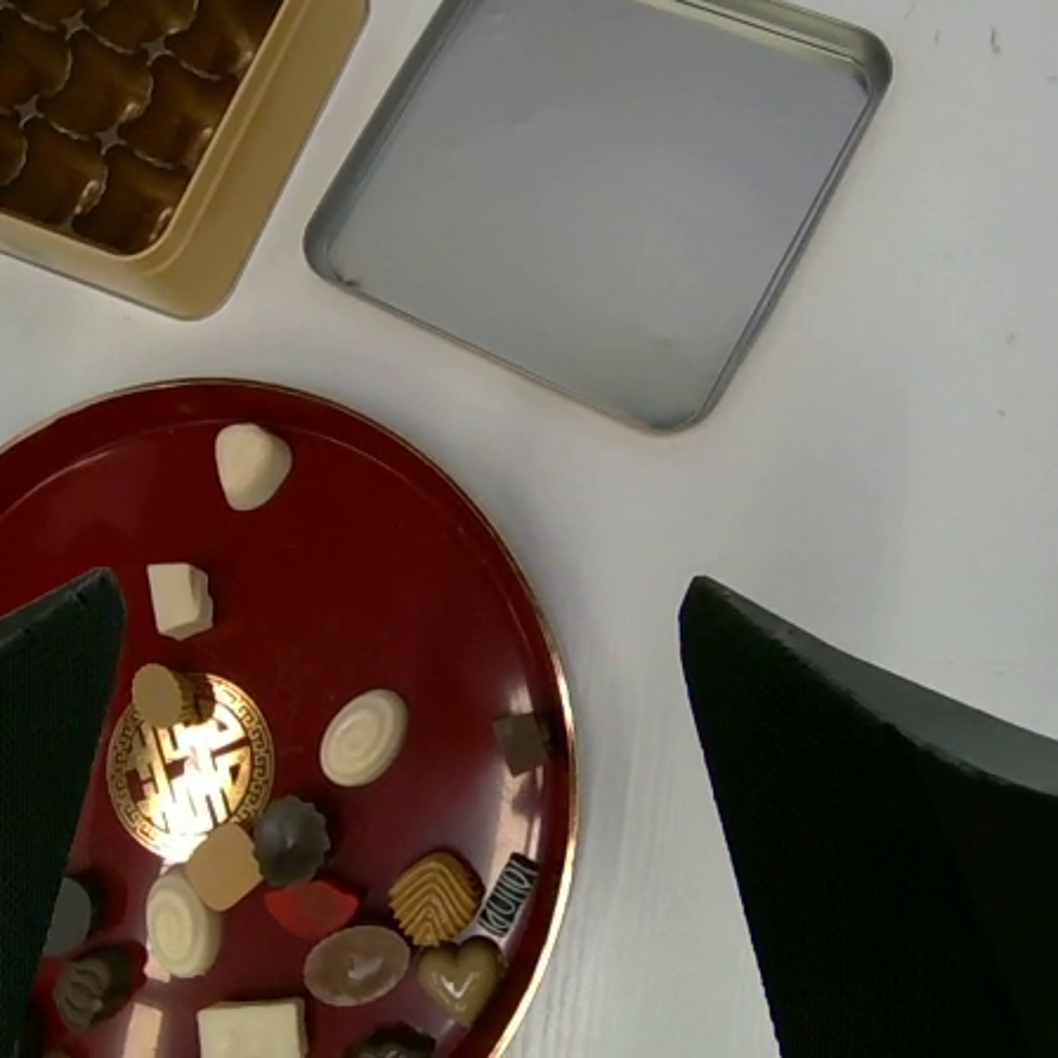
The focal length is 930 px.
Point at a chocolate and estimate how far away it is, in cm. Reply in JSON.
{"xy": [294, 844], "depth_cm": 32.3}
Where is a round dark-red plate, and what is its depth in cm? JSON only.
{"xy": [367, 579], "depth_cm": 36.1}
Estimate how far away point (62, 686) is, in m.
0.125
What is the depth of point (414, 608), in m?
0.354
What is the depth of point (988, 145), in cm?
35.3
